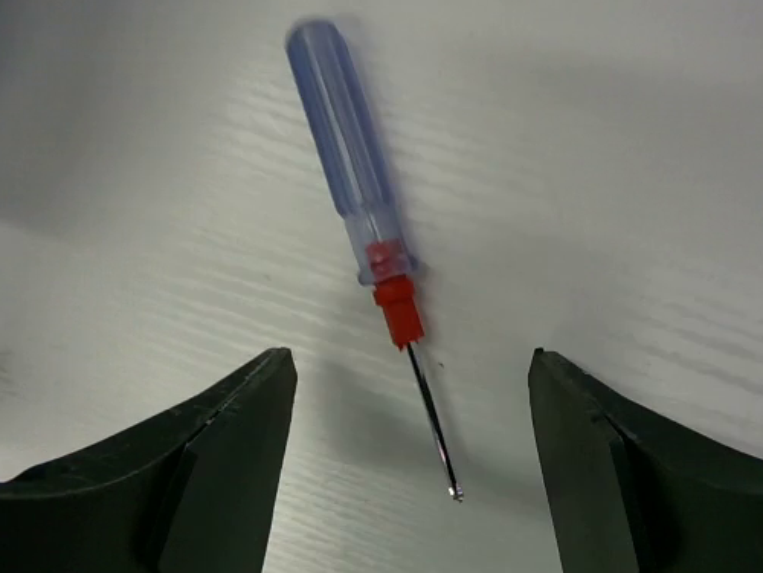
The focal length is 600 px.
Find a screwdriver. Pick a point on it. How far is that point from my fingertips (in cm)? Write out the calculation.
Where the fingertips would meet: at (408, 363), depth: about 14.9 cm
Screwdriver: at (338, 112), depth: about 15.7 cm
Ahead = object depth - fingertip depth = 15.7 - 14.9 = 0.8 cm
Right of the fingertips: about -1.8 cm
Down from the fingertips: about -6.4 cm
Straight-line distance = sqrt(ahead^2 + right^2 + down^2) = sqrt(0.8^2 + (-1.8)^2 + (-6.4)^2) = 6.7 cm
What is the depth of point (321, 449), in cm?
17.0
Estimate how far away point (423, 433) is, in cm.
16.5
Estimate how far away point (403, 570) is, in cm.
16.6
